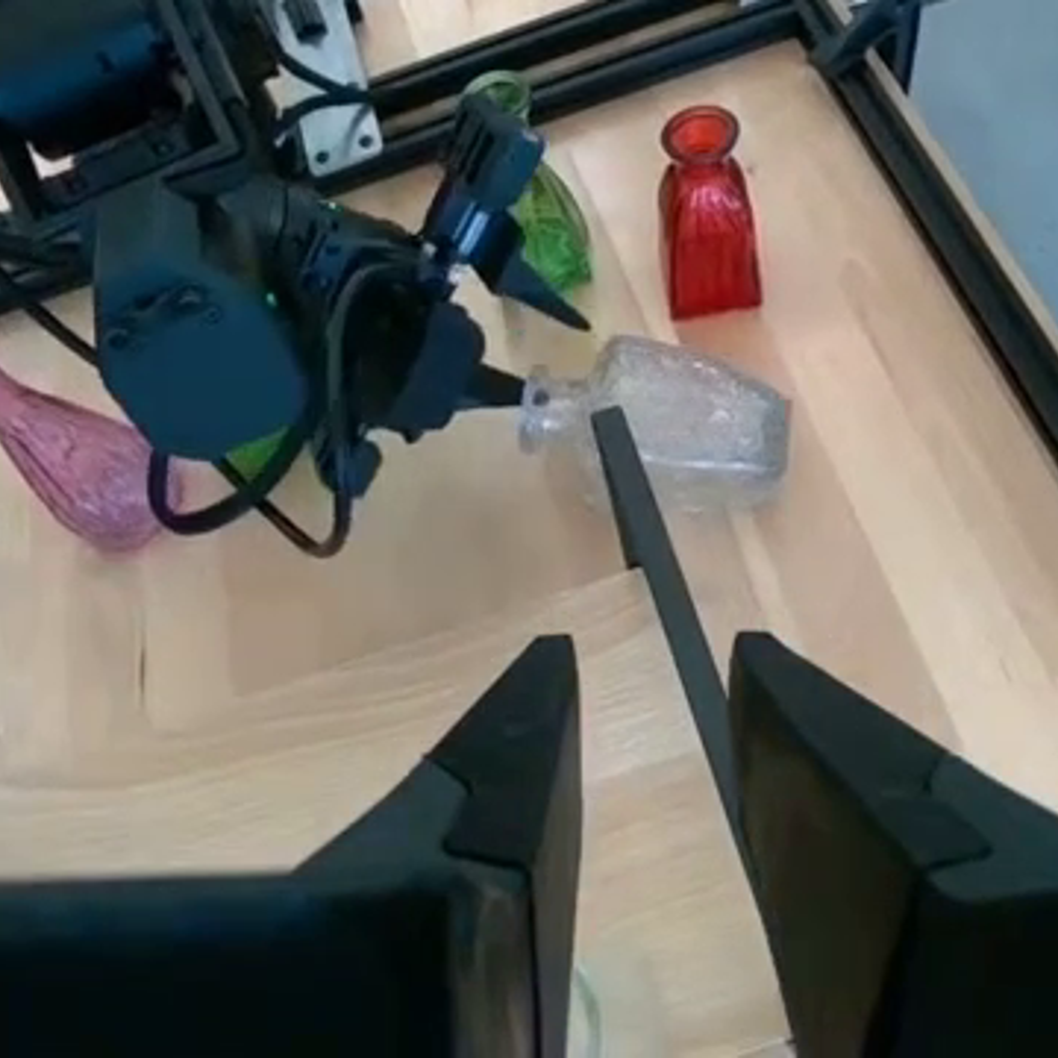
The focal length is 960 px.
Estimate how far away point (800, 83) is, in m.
0.604
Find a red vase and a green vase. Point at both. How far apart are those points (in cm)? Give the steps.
Red vase: at (709, 233), depth ≈ 49.2 cm
Green vase: at (545, 210), depth ≈ 54.1 cm
Gap across the image ≈ 9.0 cm
Depth gap = 54.1 - 49.2 = 4.9 cm
Total distance = √(gap across the image² + depth gap²) = √(9.0² + 4.9²) = 10.2 cm
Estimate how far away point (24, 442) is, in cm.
47.8
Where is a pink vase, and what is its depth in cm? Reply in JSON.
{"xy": [83, 454], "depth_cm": 49.9}
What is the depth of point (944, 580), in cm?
45.1
